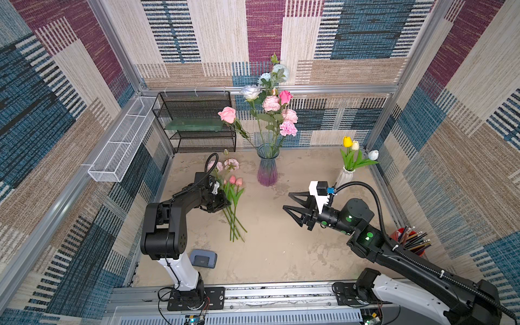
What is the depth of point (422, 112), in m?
0.847
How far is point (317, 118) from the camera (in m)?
1.126
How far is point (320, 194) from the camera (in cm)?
55.5
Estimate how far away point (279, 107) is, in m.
0.815
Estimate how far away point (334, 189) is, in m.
0.546
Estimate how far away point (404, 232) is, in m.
0.747
